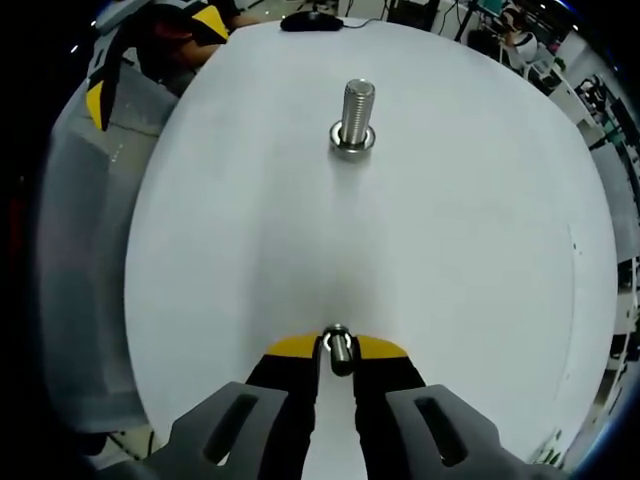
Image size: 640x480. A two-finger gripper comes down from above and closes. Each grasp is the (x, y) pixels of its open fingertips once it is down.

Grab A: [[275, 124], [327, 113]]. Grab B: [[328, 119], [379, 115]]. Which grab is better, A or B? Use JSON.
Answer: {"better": "B", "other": "misses"}

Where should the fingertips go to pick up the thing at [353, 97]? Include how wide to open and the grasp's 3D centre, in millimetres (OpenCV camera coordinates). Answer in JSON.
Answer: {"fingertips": [[326, 115], [384, 124]], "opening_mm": 41, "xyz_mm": [19, -87, 128]}

